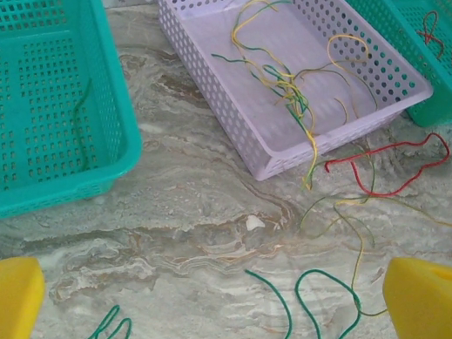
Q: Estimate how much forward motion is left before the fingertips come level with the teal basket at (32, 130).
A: 32.2 cm
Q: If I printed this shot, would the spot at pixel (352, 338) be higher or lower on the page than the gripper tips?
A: lower
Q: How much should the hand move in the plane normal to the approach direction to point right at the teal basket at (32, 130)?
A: 22.4 cm left and 9.1 cm down
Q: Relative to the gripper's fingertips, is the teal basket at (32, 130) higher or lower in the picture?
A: higher
